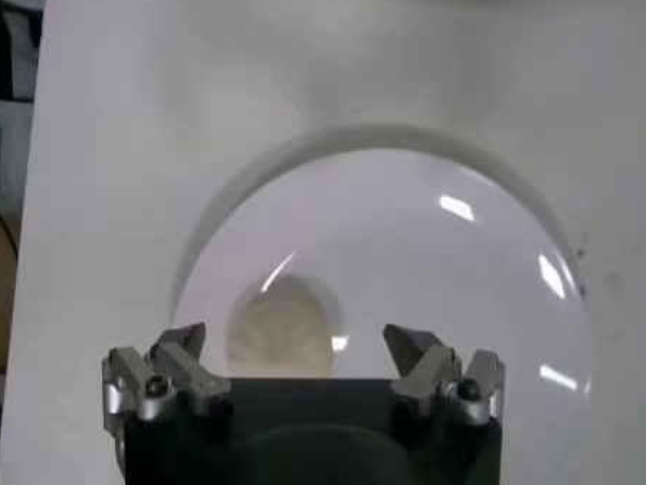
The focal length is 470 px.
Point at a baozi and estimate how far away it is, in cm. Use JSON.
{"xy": [287, 328], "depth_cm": 36.1}
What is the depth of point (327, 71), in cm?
37.1
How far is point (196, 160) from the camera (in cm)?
36.9
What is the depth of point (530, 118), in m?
0.37
